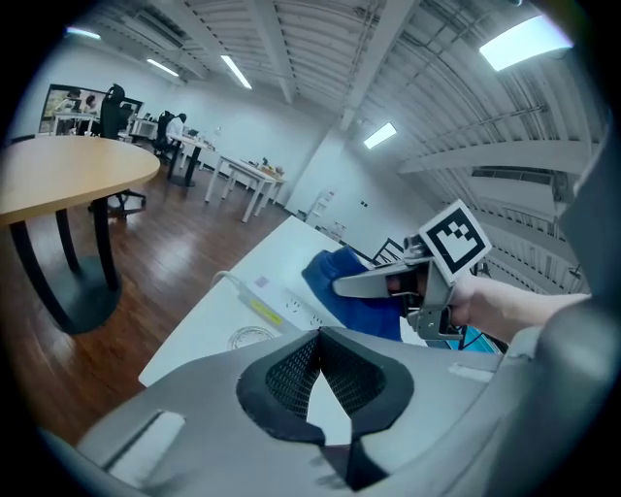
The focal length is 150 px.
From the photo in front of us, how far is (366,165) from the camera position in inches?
132.91

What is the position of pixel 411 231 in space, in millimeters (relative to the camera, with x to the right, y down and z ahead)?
(2912, -571, 3854)

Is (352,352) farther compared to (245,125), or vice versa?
(245,125)

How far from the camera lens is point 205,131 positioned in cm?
196.7

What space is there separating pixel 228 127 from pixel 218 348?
4.88 meters

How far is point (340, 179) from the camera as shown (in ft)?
11.47

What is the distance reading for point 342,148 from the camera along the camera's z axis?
3182 mm

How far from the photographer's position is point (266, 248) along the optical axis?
0.37 metres

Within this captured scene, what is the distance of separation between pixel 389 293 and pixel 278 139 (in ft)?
13.93

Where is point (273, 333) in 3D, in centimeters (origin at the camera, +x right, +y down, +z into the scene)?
(-5.7, 11.6, 18.4)

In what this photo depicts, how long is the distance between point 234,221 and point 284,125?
2.96 m

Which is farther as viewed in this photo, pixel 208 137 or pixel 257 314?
pixel 208 137

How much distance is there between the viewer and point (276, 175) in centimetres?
330.0

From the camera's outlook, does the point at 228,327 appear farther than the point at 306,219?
No

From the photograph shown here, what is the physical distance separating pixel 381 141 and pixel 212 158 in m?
4.21

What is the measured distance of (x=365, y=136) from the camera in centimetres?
306.5

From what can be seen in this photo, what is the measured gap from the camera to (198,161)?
3.16 metres
